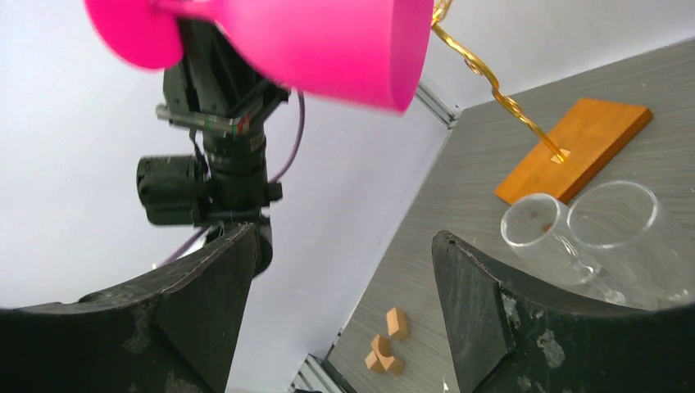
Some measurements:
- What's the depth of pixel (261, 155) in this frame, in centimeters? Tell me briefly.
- From the viewpoint of this photo, pixel (261, 155) is 34.9 cm away.
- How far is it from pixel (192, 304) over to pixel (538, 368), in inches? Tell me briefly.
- As the crow flies, pixel (192, 304) to pixel (538, 368) is 3.2 in.
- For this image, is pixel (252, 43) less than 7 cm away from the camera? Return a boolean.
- false
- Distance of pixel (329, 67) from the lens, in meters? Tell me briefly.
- The depth of pixel (329, 67) is 0.153 m.
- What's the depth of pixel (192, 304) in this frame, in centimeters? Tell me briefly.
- The depth of pixel (192, 304) is 9.1 cm.
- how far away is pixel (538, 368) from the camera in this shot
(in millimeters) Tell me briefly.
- The distance from the camera to pixel (538, 368) is 68 mm.
